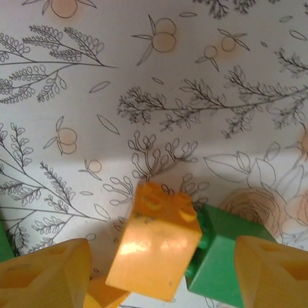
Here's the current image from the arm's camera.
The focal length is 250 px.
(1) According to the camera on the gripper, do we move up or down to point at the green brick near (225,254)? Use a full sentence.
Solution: Pointing the TCP at the green brick near (225,254) means moving it in the image down.
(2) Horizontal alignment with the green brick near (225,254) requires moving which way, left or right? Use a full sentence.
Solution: Relative to the gripper, the green brick near (225,254) is on the right.
